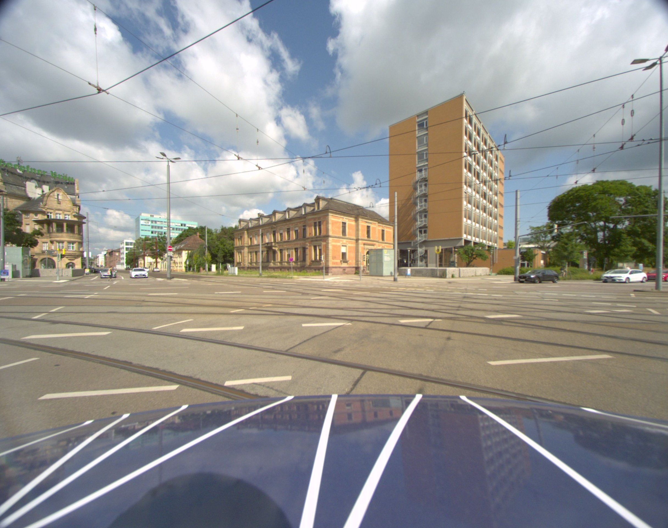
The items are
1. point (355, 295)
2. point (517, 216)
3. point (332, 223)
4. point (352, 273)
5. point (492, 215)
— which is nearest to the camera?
point (355, 295)

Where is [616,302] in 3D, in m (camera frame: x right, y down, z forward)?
(13.78, 1.88, 12.06)

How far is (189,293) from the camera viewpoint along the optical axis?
50.4 ft

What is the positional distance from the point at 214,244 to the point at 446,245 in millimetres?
60408

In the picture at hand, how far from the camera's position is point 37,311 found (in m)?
9.48

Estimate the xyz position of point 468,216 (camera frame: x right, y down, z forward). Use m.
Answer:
(30.26, -10.67, 56.37)

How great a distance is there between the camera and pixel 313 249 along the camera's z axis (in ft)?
145

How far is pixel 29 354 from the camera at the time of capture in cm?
491

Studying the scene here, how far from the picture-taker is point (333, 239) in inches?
1649

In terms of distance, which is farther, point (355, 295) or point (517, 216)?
point (517, 216)

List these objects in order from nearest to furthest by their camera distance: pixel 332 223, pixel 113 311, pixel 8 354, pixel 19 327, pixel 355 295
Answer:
pixel 8 354 → pixel 19 327 → pixel 113 311 → pixel 355 295 → pixel 332 223

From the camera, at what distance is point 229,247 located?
7366cm

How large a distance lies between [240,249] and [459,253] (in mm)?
51365

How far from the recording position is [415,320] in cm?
825

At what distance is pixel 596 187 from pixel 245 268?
79.2m

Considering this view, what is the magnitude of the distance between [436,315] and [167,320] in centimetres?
908

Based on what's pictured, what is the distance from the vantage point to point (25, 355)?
482cm

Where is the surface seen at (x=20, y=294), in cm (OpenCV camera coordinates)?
(-1918, 188, 1531)

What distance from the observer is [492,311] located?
970 cm

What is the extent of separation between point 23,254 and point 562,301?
5687cm

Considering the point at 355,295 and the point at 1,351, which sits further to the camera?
the point at 355,295

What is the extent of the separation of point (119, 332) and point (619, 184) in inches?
3269

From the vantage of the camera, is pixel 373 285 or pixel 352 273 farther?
pixel 352 273
